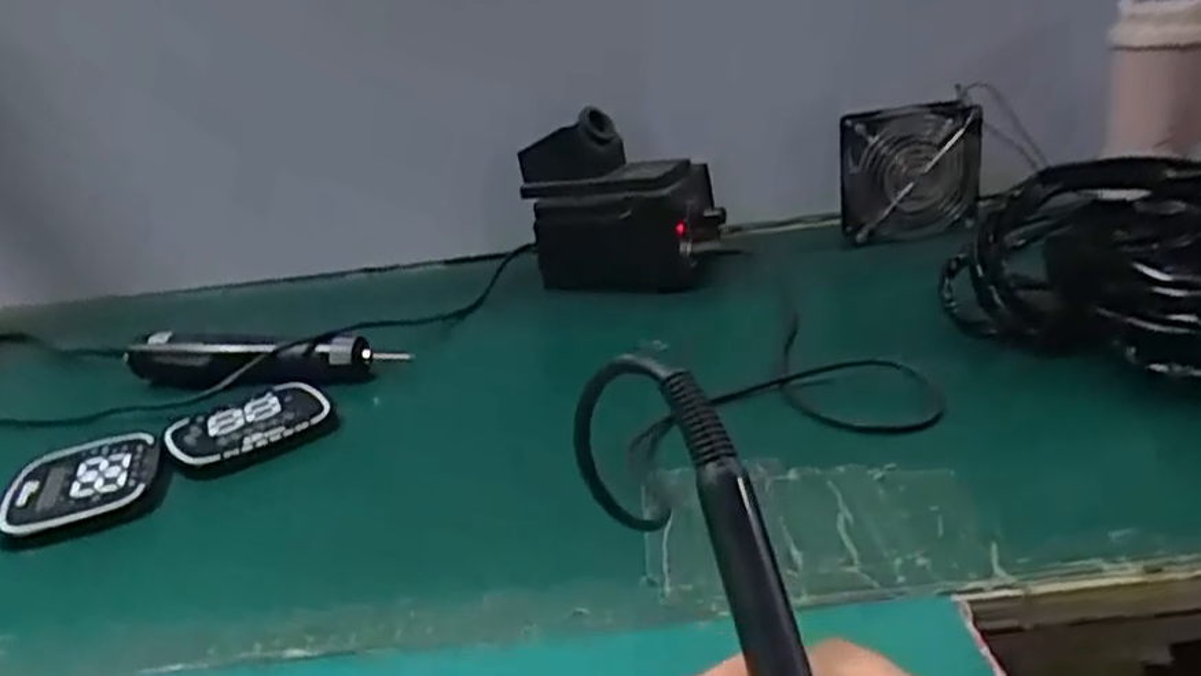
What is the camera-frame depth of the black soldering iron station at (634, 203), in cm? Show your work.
Edge pixels: (519, 192), (712, 192)
Real size across the view: about 17.7 cm
Size in pixels = 712 - 519 = 193 px
Focal length: about 860 px
Distance from the camera = focal length * real size / size in pixels = 860 * 17.7 / 193 = 78.9 cm
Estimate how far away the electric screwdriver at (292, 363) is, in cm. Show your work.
Edge pixels: (124, 354), (411, 360)
Real size across the view: about 22.7 cm
Size in pixels = sqrt((411 - 124)^2 + (360 - 354)^2) = 287 px
Distance from the camera = focal length * real size / size in pixels = 860 * 22.7 / 287 = 68.0 cm
